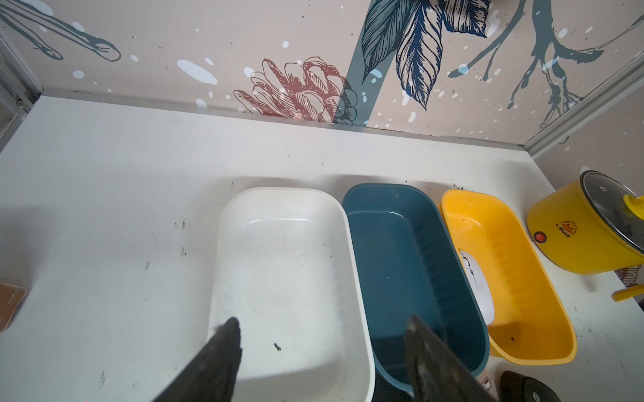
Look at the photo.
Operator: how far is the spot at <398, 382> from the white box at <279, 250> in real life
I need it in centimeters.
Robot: Looks like 20.2 centimeters.
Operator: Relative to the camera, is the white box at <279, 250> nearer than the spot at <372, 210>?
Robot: yes
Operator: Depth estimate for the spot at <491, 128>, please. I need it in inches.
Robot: Depth: 25.7 inches.
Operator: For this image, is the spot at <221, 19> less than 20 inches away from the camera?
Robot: yes
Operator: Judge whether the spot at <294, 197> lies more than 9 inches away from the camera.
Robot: yes
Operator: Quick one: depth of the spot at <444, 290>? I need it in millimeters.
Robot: The spot at <444, 290> sits about 346 millimeters away.
